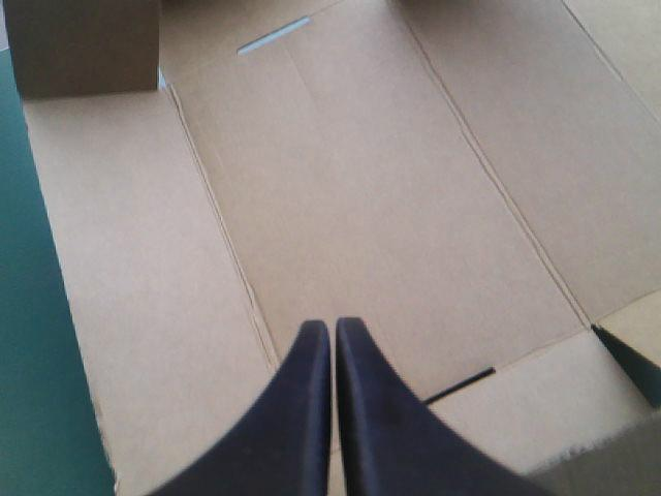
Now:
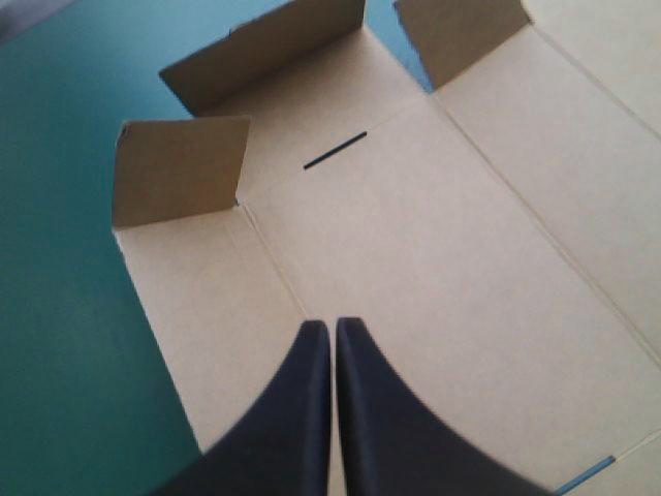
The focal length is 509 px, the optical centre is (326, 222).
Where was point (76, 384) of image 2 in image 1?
out of view
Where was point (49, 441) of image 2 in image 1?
out of view
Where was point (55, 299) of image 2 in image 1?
out of view
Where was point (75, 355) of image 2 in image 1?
out of view
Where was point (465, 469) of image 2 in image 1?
on the gripper
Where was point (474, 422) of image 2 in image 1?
hidden
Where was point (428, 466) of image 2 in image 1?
on the gripper
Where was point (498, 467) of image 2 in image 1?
on the gripper
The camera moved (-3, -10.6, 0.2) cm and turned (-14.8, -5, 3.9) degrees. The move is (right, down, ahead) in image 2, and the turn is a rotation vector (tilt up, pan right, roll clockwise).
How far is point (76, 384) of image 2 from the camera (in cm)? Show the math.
Match in image 1: out of view, so can't triangulate
Estimated depth ~ 38.9 cm
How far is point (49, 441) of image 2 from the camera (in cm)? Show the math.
Match in image 1: out of view, so can't triangulate
Estimated depth ~ 37.6 cm
